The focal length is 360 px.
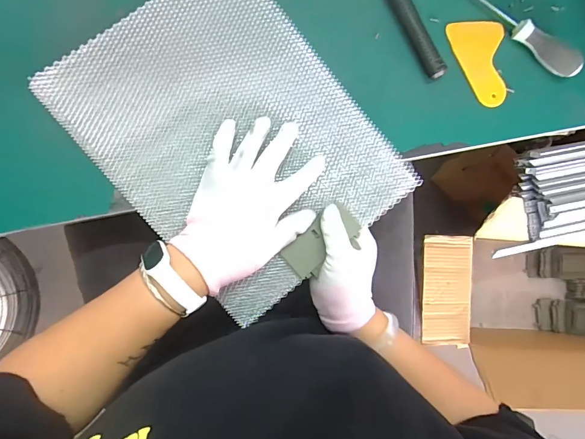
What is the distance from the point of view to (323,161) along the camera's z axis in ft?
1.288

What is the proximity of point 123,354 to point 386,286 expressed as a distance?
1.241 ft

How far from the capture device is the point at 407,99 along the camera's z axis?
0.416 m

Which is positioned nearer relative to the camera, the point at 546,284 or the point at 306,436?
the point at 306,436

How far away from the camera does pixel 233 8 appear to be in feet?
1.268

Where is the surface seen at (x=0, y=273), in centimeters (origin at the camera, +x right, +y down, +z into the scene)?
(-69.4, 12.8, 87.1)

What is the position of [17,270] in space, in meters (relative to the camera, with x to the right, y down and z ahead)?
(-0.682, 0.126, 0.907)

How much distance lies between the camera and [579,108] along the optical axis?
17.47 inches

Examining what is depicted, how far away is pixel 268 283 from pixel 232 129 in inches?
6.60

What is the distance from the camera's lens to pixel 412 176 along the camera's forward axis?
0.396m

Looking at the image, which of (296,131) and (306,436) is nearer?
(306,436)

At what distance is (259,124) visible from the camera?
0.375m

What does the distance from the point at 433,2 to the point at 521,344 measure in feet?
3.696

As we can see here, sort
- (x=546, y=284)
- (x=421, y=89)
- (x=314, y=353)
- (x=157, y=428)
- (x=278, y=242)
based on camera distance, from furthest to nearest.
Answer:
(x=546, y=284) → (x=421, y=89) → (x=278, y=242) → (x=314, y=353) → (x=157, y=428)

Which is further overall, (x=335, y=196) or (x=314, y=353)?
(x=335, y=196)

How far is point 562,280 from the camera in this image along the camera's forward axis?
102.9cm

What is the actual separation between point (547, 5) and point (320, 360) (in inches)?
19.29

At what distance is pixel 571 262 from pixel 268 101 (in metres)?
1.017

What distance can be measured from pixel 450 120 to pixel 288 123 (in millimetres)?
192

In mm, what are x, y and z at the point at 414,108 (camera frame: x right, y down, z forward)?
(141, -129, 417)

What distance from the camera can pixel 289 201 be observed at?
1.216 ft

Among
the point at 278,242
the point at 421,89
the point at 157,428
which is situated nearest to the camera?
the point at 157,428

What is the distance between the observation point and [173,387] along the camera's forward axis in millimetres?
250
